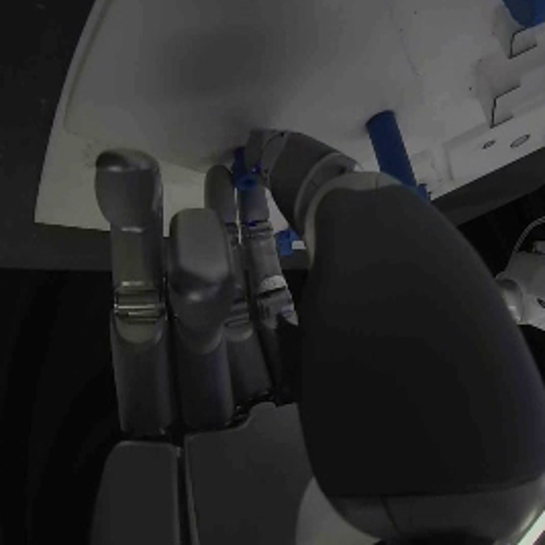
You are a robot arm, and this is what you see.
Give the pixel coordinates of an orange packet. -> Orange packet not visible.
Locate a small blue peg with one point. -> (x=241, y=168)
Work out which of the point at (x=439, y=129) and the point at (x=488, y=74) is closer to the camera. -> point at (x=488, y=74)
